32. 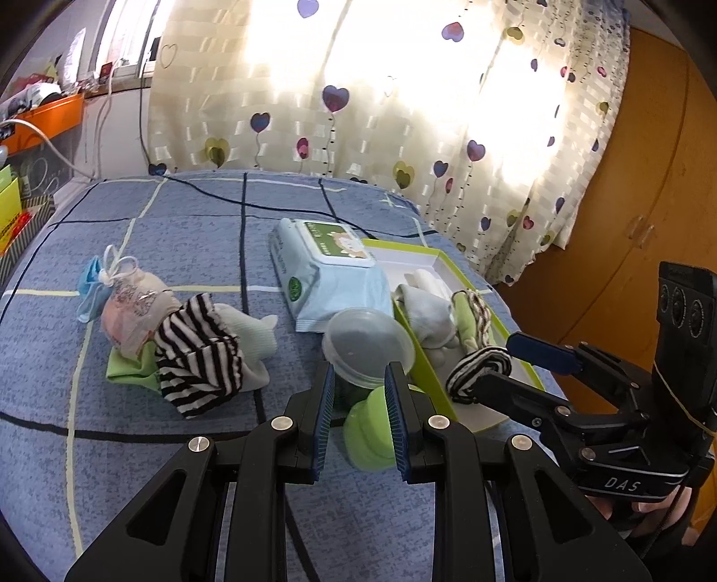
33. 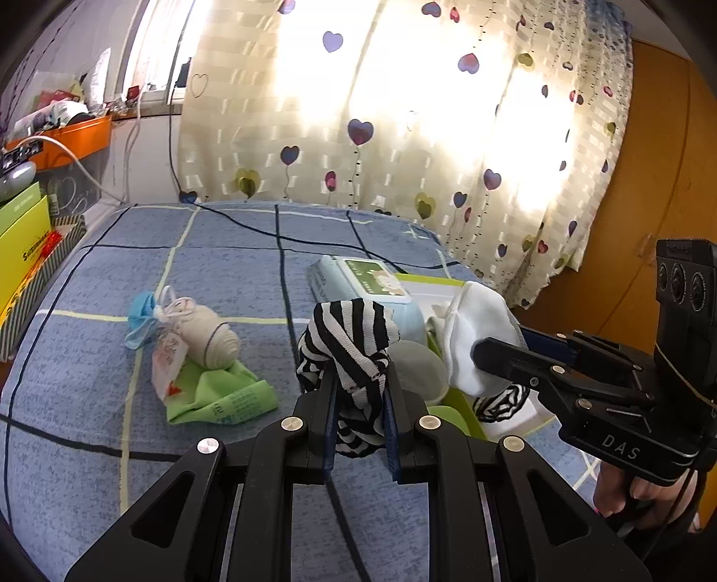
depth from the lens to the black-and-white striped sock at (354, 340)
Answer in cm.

11.0 cm.

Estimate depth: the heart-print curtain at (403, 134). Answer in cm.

54.3 cm.

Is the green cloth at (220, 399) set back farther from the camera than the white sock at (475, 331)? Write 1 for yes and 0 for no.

1

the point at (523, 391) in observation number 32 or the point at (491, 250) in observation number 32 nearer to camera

The point at (523, 391) in observation number 32.

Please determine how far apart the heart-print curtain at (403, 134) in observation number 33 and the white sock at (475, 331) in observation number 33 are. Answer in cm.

56.4 cm.

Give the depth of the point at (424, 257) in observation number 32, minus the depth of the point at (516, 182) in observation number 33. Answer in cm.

-25.5 cm.

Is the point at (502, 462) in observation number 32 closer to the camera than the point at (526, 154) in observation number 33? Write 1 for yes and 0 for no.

1

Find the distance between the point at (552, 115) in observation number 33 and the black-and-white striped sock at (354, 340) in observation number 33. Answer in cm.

97.0 cm.

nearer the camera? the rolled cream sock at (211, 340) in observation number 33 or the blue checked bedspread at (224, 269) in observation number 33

The rolled cream sock.

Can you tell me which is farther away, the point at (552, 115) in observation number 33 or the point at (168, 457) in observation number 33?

The point at (552, 115) in observation number 33.

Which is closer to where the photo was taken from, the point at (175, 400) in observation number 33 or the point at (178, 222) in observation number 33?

The point at (175, 400) in observation number 33.

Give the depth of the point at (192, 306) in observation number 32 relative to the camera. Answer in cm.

16.9 cm.

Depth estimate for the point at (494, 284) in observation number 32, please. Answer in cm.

103.4 cm.

